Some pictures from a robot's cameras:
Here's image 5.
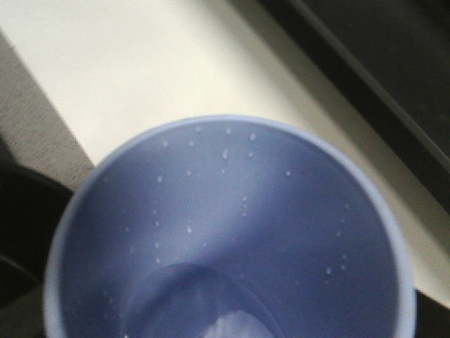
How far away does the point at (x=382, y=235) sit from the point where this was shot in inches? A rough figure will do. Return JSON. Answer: {"result_in": 3}
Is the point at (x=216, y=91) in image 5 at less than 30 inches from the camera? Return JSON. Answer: {"result": true}
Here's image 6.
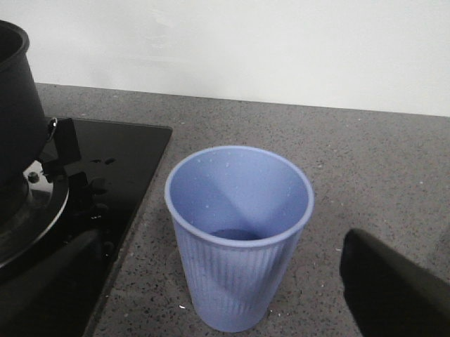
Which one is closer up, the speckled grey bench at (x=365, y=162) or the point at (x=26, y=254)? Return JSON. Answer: {"result": "point at (x=26, y=254)"}
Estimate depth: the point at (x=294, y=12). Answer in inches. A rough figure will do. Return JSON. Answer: {"result_in": 17}
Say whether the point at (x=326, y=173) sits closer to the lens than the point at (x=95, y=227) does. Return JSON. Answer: {"result": false}
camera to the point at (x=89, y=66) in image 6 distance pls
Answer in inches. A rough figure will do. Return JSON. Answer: {"result_in": 19}
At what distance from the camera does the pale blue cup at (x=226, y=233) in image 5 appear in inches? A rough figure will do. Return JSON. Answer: {"result_in": 5}
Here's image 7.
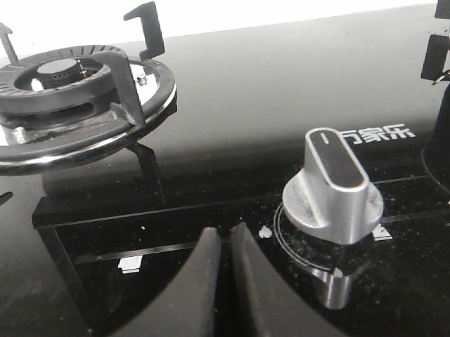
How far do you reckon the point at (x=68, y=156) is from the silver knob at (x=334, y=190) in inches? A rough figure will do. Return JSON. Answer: {"result_in": 7}
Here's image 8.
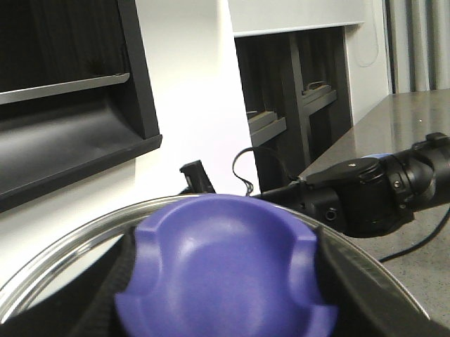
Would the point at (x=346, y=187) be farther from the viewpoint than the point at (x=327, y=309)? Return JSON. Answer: {"result": true}
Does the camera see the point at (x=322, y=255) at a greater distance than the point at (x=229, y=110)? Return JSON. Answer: {"result": false}
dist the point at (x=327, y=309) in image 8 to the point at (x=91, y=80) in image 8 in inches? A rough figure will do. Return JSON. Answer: {"result_in": 18}
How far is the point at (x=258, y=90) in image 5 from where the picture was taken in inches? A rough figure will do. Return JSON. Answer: {"result_in": 14}
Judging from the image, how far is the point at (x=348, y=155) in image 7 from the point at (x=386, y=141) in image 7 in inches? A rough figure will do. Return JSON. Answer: {"result_in": 4}
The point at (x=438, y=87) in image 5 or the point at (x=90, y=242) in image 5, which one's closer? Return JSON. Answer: {"result": "point at (x=90, y=242) in image 5"}
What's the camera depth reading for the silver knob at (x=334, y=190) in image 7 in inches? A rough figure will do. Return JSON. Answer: {"result_in": 5}
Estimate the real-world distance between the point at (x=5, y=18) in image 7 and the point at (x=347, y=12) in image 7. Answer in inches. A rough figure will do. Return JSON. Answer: {"result_in": 21}
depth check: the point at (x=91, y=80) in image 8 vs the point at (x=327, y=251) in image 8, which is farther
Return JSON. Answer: {"result": "point at (x=91, y=80) in image 8"}
